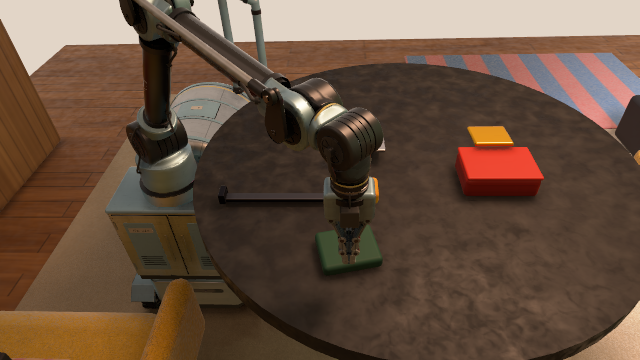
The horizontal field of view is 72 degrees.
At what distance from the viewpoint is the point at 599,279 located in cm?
89.7

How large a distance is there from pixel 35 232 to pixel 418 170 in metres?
1.968

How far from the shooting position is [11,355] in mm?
1191

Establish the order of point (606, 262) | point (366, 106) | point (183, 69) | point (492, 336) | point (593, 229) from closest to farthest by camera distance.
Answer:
point (492, 336) → point (606, 262) → point (593, 229) → point (366, 106) → point (183, 69)

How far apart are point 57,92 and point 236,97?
2.215 meters

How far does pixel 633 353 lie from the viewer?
1584 mm

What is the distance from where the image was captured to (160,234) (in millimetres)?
1455

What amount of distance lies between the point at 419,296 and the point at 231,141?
729 mm

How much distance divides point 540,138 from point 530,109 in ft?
0.532

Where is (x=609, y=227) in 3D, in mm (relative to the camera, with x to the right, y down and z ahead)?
(663, 109, 1004)

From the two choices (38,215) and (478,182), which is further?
(38,215)

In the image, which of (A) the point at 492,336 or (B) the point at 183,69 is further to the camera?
(B) the point at 183,69

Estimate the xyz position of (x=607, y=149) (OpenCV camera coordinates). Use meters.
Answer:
(0.803, -0.085, 1.226)

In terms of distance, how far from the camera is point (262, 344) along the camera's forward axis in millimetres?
1661

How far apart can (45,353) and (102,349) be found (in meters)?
0.154

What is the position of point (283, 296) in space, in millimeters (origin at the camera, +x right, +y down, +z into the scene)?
(-74, 237, 892)

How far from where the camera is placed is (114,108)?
3076mm

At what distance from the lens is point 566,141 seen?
126.1 centimetres

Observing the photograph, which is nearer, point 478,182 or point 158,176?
point 478,182

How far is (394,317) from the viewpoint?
846 mm

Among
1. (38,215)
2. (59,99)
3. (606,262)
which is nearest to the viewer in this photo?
(606,262)

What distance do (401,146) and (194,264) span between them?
0.838 metres

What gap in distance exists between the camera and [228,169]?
47.85 inches
